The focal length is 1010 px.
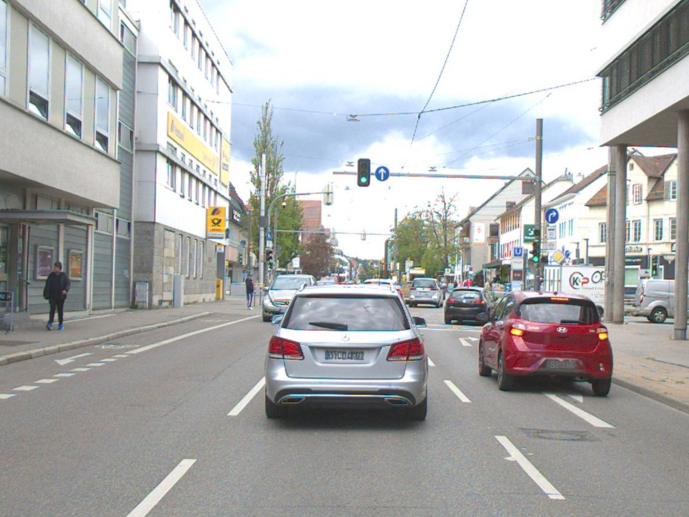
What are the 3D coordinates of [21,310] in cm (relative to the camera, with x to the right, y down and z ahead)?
(-895, 137, 2817)

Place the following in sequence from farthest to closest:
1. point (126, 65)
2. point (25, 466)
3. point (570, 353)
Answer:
point (126, 65), point (570, 353), point (25, 466)

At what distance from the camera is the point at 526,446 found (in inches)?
382

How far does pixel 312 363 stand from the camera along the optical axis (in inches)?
403

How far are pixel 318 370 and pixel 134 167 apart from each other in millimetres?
33832

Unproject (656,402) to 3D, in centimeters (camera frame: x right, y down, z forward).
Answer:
(449, 198, 1433)

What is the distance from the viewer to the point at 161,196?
43.6m

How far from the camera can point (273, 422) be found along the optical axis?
11123mm

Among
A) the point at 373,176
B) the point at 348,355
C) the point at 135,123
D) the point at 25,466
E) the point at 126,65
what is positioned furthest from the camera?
the point at 135,123

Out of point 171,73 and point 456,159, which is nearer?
point 456,159

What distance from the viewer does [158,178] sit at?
42.9 meters

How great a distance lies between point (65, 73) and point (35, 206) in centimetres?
379

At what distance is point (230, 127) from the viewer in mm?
66682

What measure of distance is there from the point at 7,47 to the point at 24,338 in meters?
6.80

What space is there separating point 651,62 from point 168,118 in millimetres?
21578

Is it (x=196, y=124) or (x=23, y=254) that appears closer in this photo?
(x=23, y=254)

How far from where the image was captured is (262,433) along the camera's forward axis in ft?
33.8

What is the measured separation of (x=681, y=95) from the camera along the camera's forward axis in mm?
30087

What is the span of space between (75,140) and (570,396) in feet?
65.3

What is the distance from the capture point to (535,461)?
877 cm

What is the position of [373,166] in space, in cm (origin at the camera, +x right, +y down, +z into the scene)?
(117, -344, 3984)

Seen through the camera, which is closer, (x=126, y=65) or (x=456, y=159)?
(x=126, y=65)

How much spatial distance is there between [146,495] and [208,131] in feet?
166
